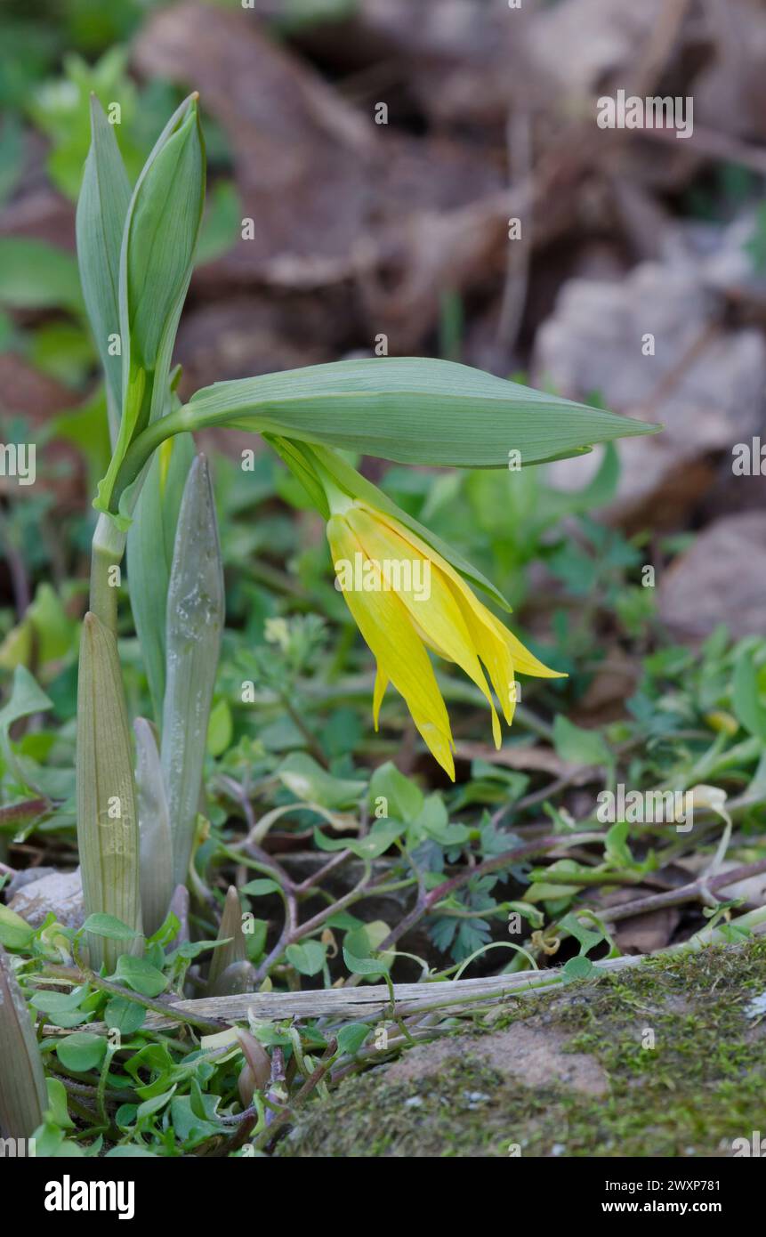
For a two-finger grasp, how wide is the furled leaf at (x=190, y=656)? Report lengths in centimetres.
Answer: 0.7 centimetres.
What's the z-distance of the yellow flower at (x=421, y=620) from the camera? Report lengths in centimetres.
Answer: 23.6 centimetres.
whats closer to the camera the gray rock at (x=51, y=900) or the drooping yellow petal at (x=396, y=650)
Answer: The drooping yellow petal.
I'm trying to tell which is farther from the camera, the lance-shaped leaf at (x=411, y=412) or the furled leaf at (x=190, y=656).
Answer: The furled leaf.
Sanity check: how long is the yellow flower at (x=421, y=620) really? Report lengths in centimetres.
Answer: 3.7 centimetres.
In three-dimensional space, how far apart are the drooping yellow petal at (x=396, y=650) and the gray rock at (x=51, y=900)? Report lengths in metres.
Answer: 0.075 metres.
